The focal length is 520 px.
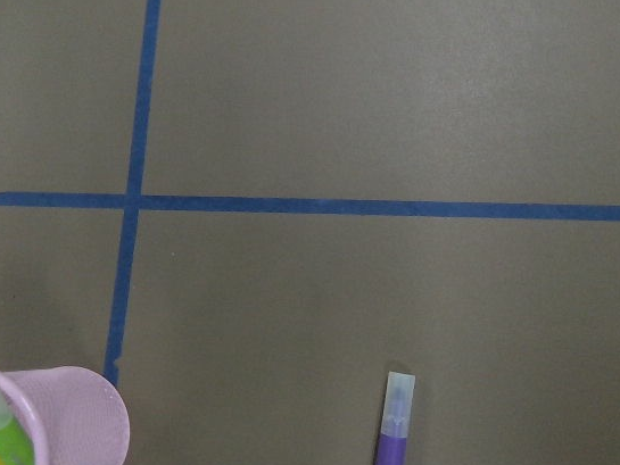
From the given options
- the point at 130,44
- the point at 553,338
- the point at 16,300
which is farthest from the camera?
the point at 130,44

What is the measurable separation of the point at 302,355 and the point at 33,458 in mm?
149

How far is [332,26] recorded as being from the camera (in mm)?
364

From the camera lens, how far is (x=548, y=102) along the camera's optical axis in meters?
0.342

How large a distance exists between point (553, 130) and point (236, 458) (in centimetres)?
28.5

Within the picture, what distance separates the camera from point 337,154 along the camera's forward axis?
345 millimetres

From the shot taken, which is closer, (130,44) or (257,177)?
(257,177)

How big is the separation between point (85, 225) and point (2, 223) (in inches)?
2.25

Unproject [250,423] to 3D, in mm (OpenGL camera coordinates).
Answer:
(-35, -115, -313)

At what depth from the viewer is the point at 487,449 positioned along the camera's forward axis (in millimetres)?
301

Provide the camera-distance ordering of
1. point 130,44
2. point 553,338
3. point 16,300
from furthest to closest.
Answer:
point 130,44
point 16,300
point 553,338

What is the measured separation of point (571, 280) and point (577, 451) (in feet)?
0.327

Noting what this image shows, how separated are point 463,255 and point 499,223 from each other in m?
0.031

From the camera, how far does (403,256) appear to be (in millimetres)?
328

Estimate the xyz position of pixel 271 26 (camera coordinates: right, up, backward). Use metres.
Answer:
(-0.027, 0.143, -0.367)

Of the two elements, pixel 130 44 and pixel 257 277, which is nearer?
pixel 257 277

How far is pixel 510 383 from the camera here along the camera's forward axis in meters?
0.308

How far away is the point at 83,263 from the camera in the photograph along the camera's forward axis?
1.118 ft

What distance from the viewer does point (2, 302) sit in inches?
13.33

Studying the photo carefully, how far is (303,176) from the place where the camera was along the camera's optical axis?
34.3cm

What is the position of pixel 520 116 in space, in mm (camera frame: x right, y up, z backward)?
(137, 76, -342)

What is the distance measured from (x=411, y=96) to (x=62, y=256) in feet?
0.827

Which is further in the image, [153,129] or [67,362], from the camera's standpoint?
[153,129]
